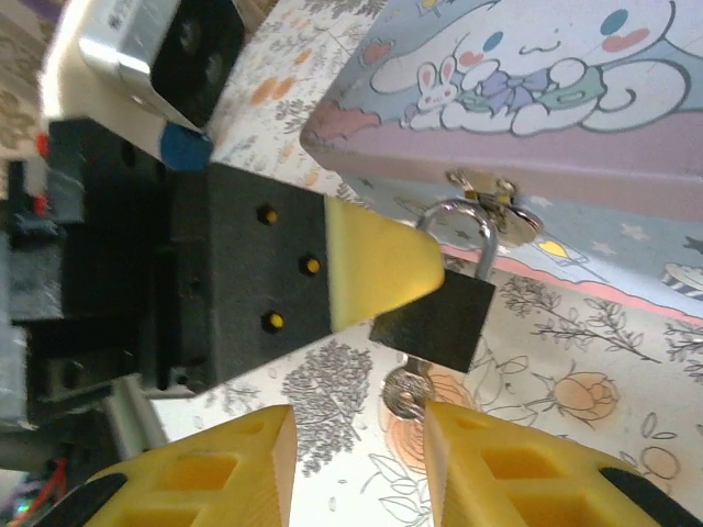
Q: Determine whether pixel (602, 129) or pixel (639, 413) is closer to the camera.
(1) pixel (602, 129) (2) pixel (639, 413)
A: 1
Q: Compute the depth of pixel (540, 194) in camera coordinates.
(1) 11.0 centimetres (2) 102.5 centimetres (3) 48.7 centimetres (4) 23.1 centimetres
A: 1
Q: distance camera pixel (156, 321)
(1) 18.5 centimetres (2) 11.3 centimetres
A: 2
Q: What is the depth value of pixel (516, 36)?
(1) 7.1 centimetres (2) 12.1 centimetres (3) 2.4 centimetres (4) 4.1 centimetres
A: 2
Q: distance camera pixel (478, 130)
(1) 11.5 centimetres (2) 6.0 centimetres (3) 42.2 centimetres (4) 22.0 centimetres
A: 1
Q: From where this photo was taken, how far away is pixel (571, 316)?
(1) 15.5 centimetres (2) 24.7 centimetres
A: 1
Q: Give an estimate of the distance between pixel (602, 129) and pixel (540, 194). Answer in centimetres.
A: 2.1 centimetres
